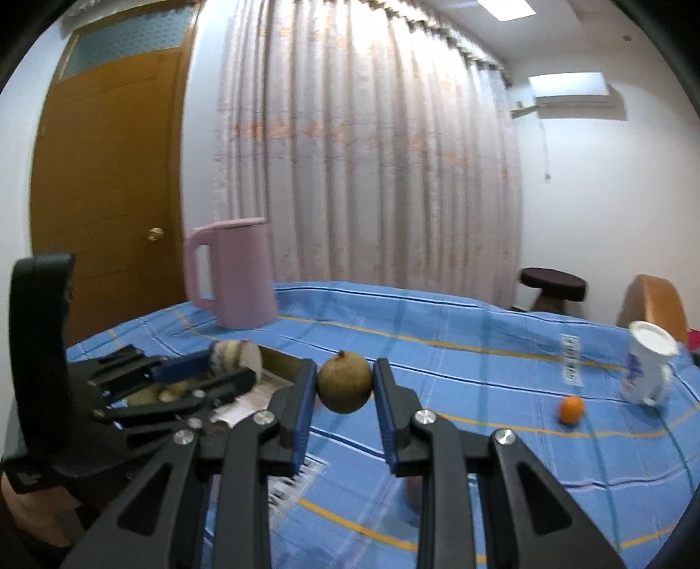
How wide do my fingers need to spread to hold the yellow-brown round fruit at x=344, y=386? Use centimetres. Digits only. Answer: 2.7
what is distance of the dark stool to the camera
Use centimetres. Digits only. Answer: 148.0
